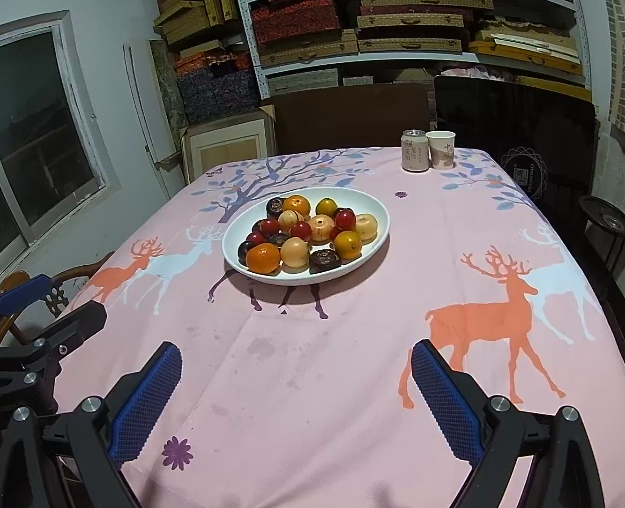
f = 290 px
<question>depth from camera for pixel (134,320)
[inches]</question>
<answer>14.1 inches</answer>
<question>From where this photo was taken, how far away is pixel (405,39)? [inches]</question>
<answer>42.7 inches</answer>
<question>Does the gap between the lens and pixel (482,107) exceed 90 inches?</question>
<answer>no</answer>
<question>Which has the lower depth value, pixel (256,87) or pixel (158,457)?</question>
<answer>pixel (158,457)</answer>
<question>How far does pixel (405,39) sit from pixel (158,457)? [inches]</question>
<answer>65.3 inches</answer>
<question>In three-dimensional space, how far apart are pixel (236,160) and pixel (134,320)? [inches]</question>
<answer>55.1 inches</answer>
